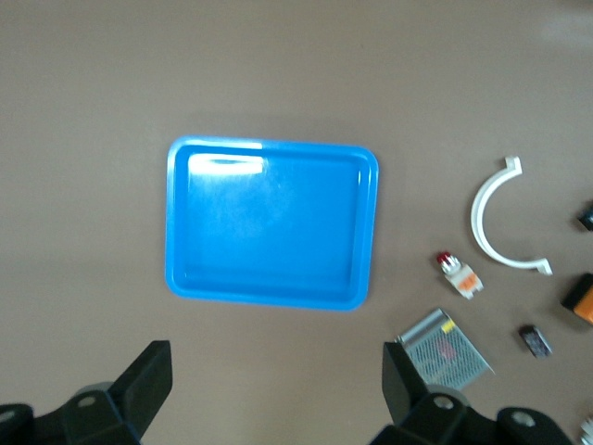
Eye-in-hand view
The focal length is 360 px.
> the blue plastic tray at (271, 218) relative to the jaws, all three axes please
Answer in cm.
3.8 centimetres left / 3.7 centimetres up / 44.4 centimetres forward.
